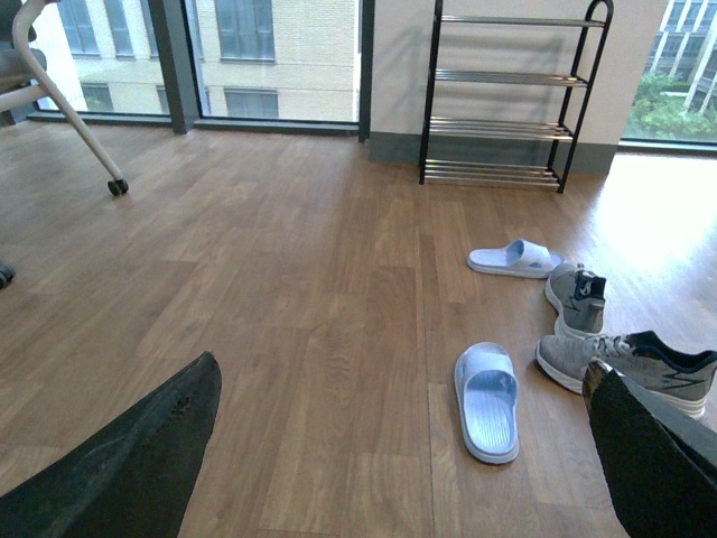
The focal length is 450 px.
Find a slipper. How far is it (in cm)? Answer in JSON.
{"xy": [486, 399], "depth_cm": 73.4}
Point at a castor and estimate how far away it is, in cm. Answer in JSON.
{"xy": [117, 186], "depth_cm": 148.8}
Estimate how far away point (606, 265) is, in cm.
113.4
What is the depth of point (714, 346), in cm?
87.6
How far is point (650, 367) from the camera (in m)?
0.729
